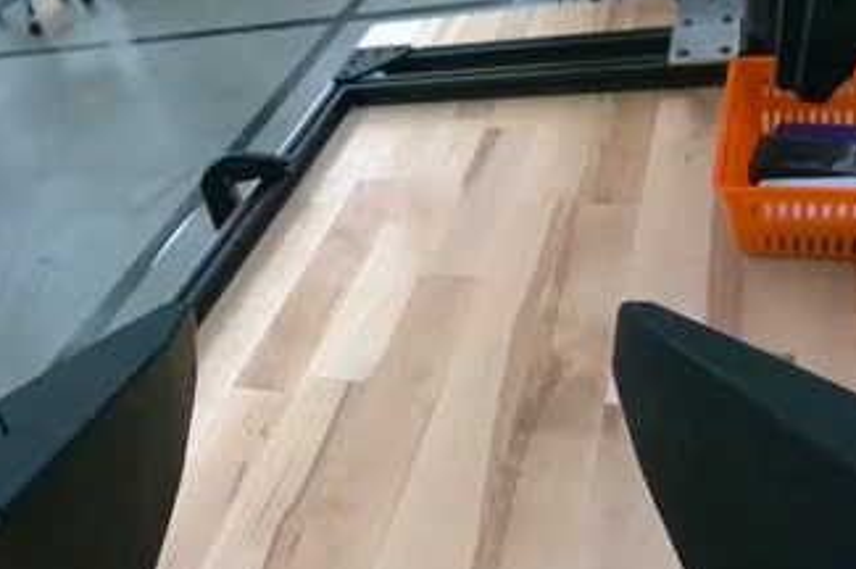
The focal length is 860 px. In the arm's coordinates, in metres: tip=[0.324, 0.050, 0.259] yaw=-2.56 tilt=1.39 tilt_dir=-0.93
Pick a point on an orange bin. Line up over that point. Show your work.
Orange bin: pixel (828, 225)
Spot straight below the gripper: below the picture
Gap right in the picture ≈ 0.196 m
Gap up in the picture ≈ 0.300 m
Picture right, in the arm's axes = (cos(yaw), sin(yaw)) = (cos(-2.56), sin(-2.56)) = (-0.836, -0.549)
Picture up, in the arm's axes = (-sin(yaw), cos(yaw)) = (0.549, -0.836)
Move = gap right × picture right + gap up × picture up = 0.196 × (-0.836, -0.549) + 0.300 × (0.549, -0.836) = (0.001, -0.358) m
New position = tip + move = (0.324, 0.050) + (0.001, -0.358) = (0.325, -0.308) m
Length of the move = √(0.001² + (-0.358)²) = 0.358 m
Already lined up (within 0.02 m)? 0.358 ≥ 0.02, so no
